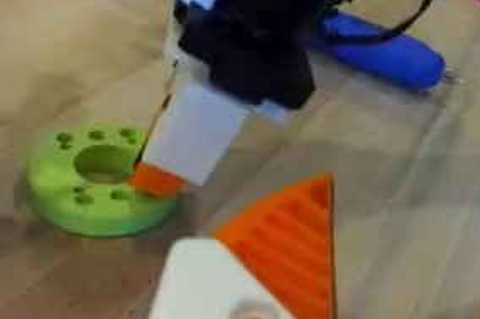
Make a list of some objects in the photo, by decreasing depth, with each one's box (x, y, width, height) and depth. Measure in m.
blue screwdriver: [308, 12, 153, 79]; 0.571 m
green plastic ring: [27, 125, 150, 113]; 0.361 m

